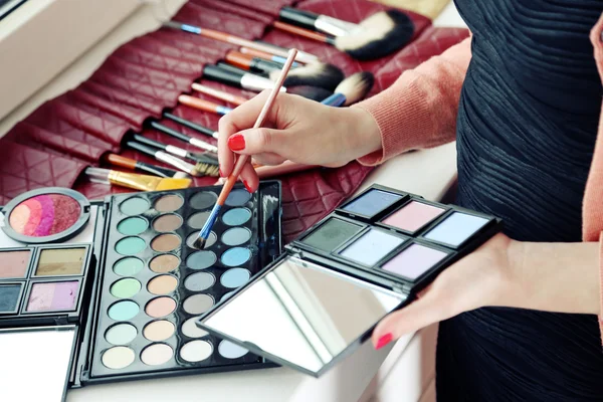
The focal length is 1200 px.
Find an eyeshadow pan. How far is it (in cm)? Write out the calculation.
Pixel: (371, 247)
Edge pixels: (340, 254), (403, 239)
Size in pixels = sqrt((403 - 340)^2 + (254 - 239)^2) = 65 px
True size: about 3.6 cm
Distance = focal length * true size / size in pixels = 1200 * 3.6 / 65 = 66.5 cm
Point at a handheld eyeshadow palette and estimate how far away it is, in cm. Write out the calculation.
Pixel: (348, 278)
Edge pixels: (233, 342), (477, 212)
Size in pixels = sqrt((477 - 233)^2 + (342 - 212)^2) = 276 px
True size: about 14.8 cm
Distance = focal length * true size / size in pixels = 1200 * 14.8 / 276 = 64.3 cm
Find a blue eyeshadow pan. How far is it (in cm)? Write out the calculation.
Pixel: (372, 202)
Edge pixels: (344, 210), (401, 195)
Size in pixels = sqrt((401 - 344)^2 + (210 - 195)^2) = 59 px
True size: about 3.4 cm
Distance = focal length * true size / size in pixels = 1200 * 3.4 / 59 = 69.2 cm
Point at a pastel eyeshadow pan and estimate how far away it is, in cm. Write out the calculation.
Pixel: (456, 228)
Edge pixels: (425, 237), (486, 219)
Size in pixels = sqrt((486 - 425)^2 + (237 - 219)^2) = 64 px
True size: about 3.5 cm
Distance = focal length * true size / size in pixels = 1200 * 3.5 / 64 = 65.6 cm
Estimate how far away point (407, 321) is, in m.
0.588
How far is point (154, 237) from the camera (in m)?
0.742
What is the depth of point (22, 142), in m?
0.850
